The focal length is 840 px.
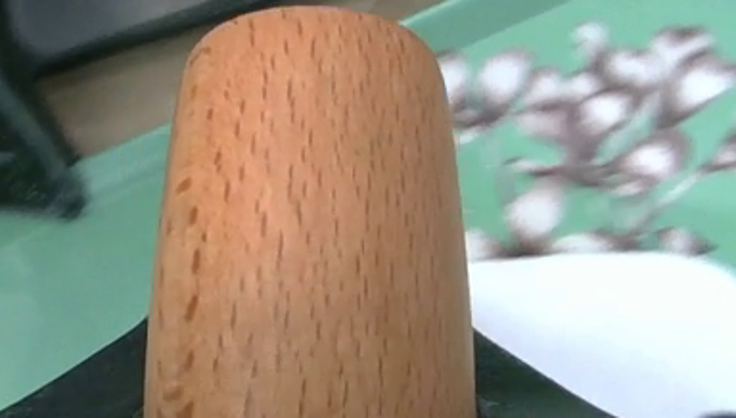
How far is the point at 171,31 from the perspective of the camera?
30.2 centimetres

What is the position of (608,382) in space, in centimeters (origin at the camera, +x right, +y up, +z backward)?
(7.0, -5.1, -25.4)

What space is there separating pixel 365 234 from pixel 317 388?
16mm

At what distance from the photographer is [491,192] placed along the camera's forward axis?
0.893 feet

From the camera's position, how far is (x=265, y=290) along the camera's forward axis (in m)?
0.079

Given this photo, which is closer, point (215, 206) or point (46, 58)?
point (215, 206)

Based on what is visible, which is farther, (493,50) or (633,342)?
(493,50)

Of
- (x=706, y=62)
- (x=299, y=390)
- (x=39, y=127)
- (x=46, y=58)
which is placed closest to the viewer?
(x=299, y=390)

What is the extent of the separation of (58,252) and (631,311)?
0.192 meters

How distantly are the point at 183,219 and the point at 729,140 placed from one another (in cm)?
22.5

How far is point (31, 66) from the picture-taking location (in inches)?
12.03

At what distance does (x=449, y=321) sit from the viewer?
8.6 cm

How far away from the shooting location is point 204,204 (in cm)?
8.3

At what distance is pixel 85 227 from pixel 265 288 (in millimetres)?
230

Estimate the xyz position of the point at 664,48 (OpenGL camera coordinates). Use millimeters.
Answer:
(97, 53, -274)

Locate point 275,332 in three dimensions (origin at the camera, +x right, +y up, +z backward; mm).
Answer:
(-9, -11, -78)

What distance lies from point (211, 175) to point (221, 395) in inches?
0.87

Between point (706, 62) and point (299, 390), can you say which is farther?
point (706, 62)

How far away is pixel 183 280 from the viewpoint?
0.081m

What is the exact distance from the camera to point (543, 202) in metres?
0.269

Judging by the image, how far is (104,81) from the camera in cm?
30.6

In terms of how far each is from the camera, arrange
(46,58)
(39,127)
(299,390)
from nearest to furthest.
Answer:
(299,390) → (39,127) → (46,58)
